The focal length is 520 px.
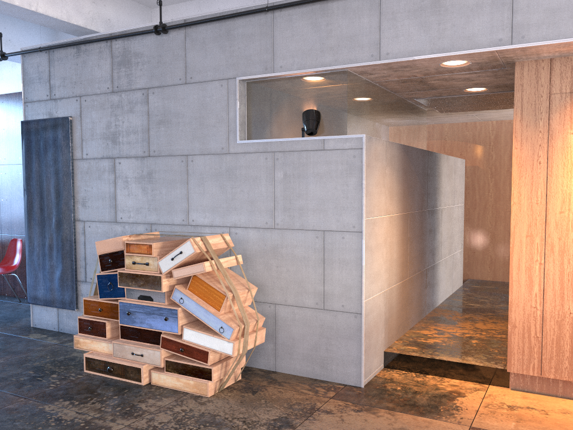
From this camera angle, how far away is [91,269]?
6.01 meters

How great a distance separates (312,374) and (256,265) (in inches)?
43.8

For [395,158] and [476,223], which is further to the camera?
[476,223]

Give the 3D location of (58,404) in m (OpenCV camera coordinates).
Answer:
(-1.80, 1.50, 4.18)

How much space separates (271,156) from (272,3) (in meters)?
1.35

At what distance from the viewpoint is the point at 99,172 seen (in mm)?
5862

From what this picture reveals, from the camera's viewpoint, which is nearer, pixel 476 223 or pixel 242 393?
pixel 242 393

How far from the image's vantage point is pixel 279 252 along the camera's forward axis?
476cm

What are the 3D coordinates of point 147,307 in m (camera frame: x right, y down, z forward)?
(-1.20, 0.80, 4.59)

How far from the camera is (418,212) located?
581cm

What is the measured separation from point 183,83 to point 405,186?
97.2 inches

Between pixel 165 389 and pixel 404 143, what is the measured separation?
3.60m

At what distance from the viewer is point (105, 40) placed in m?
5.60

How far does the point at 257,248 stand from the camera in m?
4.88

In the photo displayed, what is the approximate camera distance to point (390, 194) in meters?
4.93

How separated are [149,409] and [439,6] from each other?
381 centimetres

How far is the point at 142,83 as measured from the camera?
5.49m

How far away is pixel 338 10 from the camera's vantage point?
437 centimetres

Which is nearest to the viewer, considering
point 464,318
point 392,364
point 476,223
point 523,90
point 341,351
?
point 523,90

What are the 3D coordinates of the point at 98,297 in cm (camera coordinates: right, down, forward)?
(-180, 79, 509)

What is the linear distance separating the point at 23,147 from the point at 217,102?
2860mm

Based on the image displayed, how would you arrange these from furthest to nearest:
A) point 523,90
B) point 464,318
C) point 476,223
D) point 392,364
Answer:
1. point 476,223
2. point 464,318
3. point 392,364
4. point 523,90

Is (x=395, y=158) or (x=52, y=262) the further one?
(x=52, y=262)
